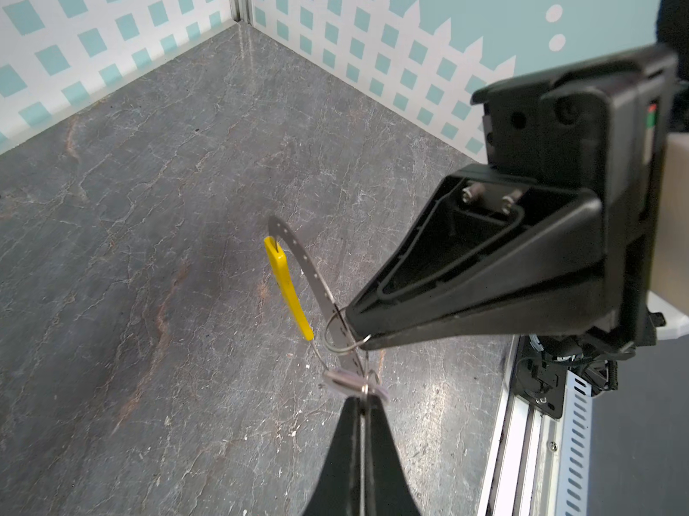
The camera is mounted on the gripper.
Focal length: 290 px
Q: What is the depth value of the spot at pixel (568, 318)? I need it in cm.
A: Approx. 9.0cm.
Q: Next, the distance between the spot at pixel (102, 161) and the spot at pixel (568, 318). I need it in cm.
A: Approx. 53.6cm.
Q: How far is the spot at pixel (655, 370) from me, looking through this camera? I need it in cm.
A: Approx. 42.0cm.
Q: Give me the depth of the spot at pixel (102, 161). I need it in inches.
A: Approx. 16.2in.
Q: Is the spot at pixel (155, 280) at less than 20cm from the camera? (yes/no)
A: No.
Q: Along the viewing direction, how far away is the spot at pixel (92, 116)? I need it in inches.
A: Approx. 17.3in.
